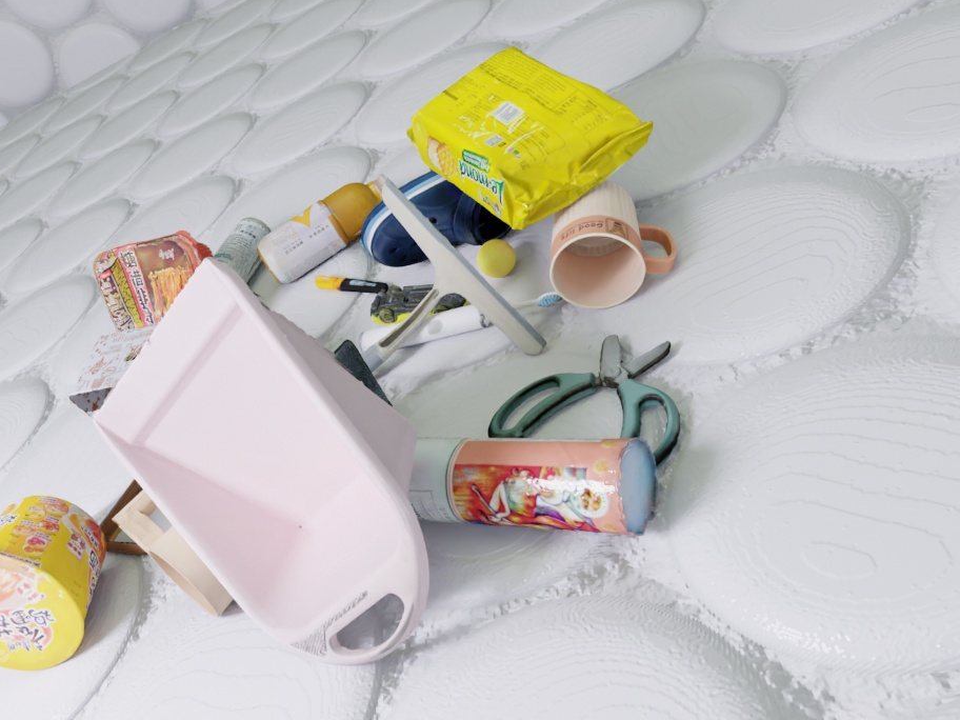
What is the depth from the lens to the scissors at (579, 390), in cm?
79.3
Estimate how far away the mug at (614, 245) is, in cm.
90.7
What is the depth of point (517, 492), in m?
0.70
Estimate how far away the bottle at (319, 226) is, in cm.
123.3
